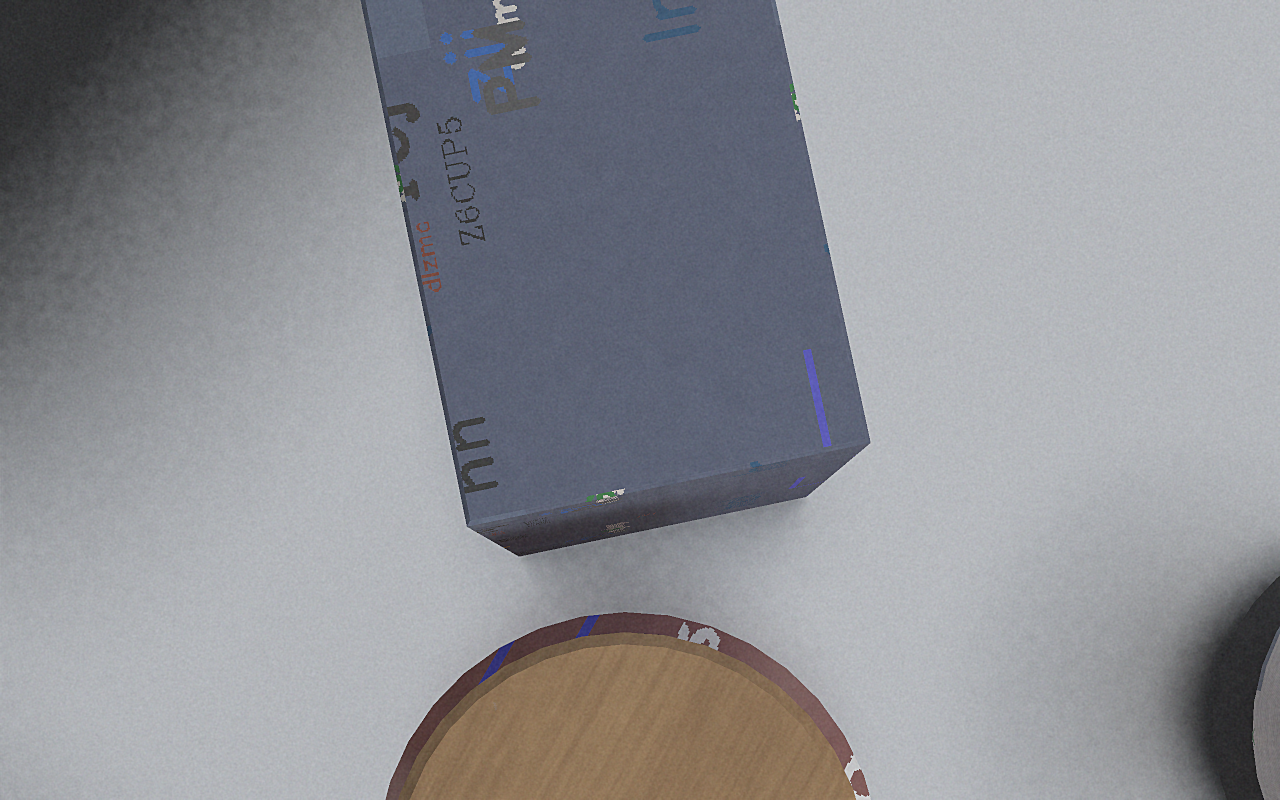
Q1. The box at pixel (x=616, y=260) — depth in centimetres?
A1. ~42.7 cm.

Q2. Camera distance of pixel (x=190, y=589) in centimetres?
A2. ~59.7 cm.

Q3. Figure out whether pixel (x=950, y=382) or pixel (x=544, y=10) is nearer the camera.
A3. Pixel (x=544, y=10).

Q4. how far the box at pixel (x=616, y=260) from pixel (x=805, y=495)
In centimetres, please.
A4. ~17.1 cm.

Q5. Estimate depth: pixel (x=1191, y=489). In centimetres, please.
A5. ~59.8 cm.

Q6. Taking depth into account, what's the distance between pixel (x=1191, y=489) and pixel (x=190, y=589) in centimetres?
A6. ~22.5 cm.

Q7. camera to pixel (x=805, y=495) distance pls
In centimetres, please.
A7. ~58.7 cm.

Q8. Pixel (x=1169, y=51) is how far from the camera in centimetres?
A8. ~60.7 cm.

